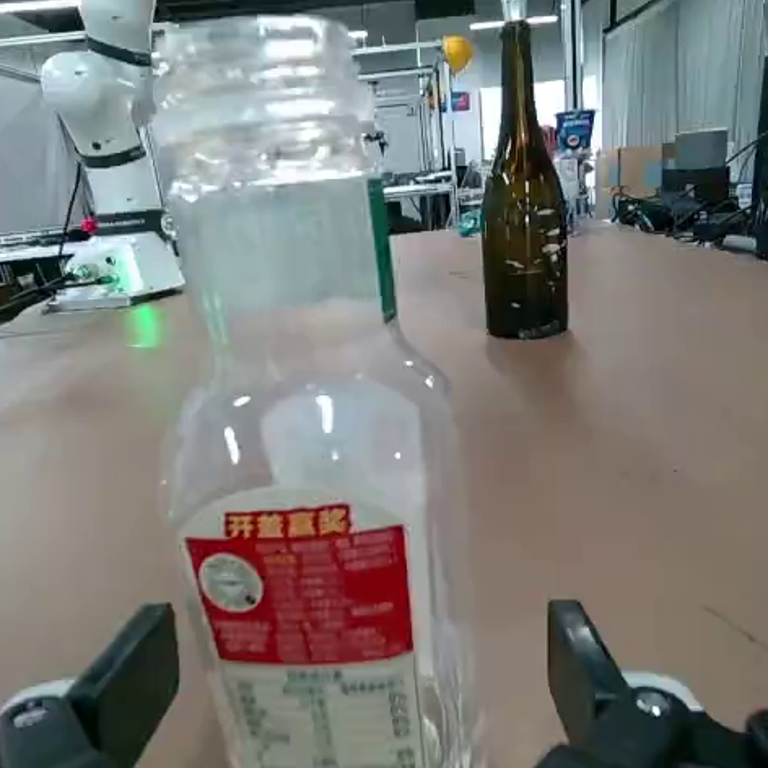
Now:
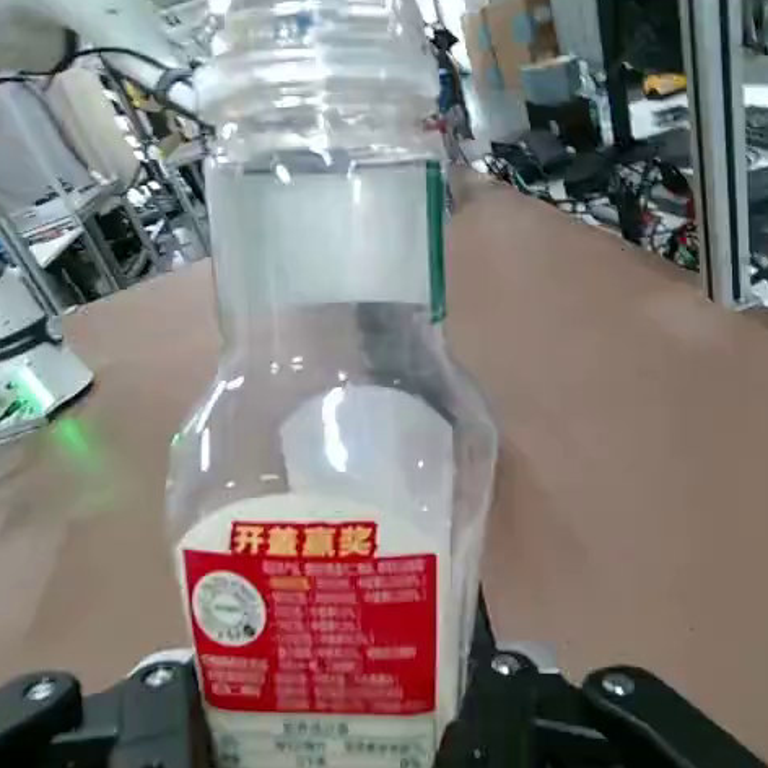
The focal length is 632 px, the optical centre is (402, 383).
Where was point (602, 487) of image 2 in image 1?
[724, 382]
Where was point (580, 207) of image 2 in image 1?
[708, 243]
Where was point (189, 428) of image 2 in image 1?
moved
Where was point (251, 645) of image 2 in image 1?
moved
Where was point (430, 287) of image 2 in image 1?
moved
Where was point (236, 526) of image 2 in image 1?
moved
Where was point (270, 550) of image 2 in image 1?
moved
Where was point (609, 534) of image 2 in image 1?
[731, 410]
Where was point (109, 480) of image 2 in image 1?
[177, 337]
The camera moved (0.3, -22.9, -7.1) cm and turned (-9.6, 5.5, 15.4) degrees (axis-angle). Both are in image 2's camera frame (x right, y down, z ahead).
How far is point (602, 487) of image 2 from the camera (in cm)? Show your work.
Match in image 1: (724, 382)
Lens distortion: small
Without the rotation = (724, 382) rotated by (9.6, -5.5, -15.4) degrees = (633, 202)
Disparity in y = 202 − 487 = -285 px
Pixels from centre = 202 − 383 = -181 px
Depth = (focal length × move down − pixels from centre × move ahead) / disparity = (632 × (-22.9) − (-181) × (-7.1)) / (-285) = (-14472.8 − 1285.1) / (-285) = -15757.9 / (-285) = 55.3 cm
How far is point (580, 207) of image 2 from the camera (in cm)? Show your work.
Match in image 1: (708, 243)
Lens distortion: small
Without the rotation = (708, 243) rotated by (9.6, -5.5, -15.4) degrees = (590, 64)
Disparity in y = 64 − 207 = -143 px
Pixels from centre = 64 − 383 = -319 px
Depth = (focal length × move down − pixels from centre × move ahead) / disparity = (632 × (-22.9) − (-319) × (-7.1)) / (-143) = (-14472.8 − 2264.9) / (-143) = -16737.7 / (-143) = 117.0 cm
